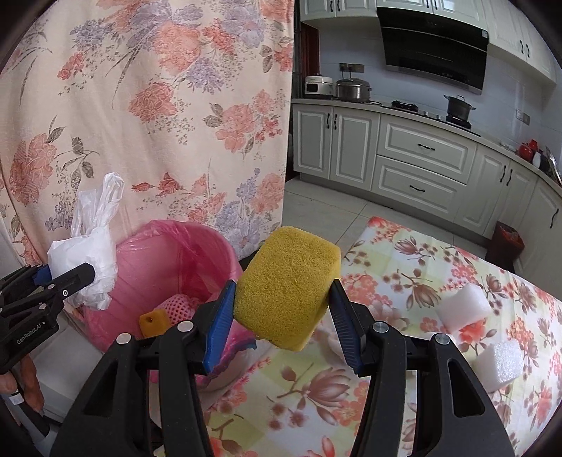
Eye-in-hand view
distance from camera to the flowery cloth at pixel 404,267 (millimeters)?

Maybe 332 millimeters.

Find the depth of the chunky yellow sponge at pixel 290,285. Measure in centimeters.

It's roughly 11 centimeters from the lens.

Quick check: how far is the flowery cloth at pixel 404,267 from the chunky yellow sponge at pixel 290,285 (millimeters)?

About 306 millimeters apart.

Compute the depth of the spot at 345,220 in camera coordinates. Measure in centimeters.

Looks like 152 centimeters.

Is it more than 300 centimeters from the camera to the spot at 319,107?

No

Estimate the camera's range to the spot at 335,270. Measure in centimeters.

About 11 centimeters from the camera.

